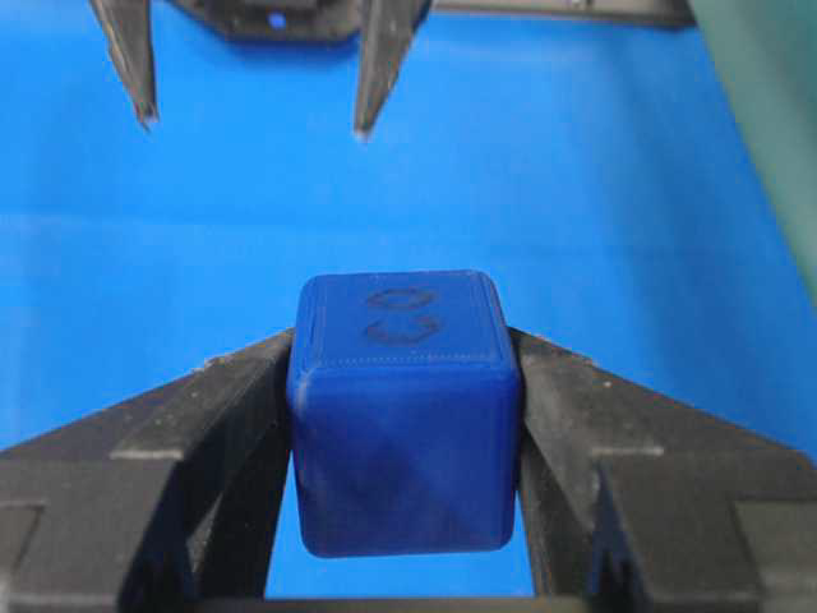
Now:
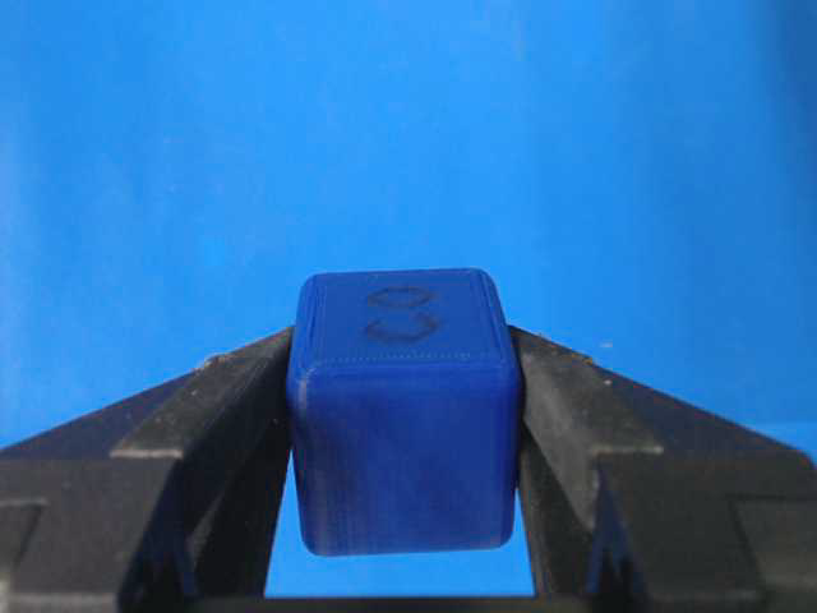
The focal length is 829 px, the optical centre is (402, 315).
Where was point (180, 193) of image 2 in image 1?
hidden
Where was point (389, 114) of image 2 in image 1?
hidden
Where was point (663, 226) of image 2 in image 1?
hidden
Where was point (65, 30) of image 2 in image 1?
[50, 331]
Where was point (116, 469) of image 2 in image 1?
on the gripper
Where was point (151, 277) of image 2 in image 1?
hidden
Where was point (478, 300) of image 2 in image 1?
moved
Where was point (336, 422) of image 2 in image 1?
moved
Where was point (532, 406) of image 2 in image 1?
on the gripper
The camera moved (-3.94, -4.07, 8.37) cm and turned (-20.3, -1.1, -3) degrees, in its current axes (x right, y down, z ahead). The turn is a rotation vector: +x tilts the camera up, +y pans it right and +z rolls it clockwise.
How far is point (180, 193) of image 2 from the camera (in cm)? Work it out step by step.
Same point in image 1: hidden, so can't triangulate
Estimated depth ≈ 36.6 cm
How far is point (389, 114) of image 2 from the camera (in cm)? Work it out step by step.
Same point in image 1: hidden, so can't triangulate
Estimated depth ≈ 39.2 cm
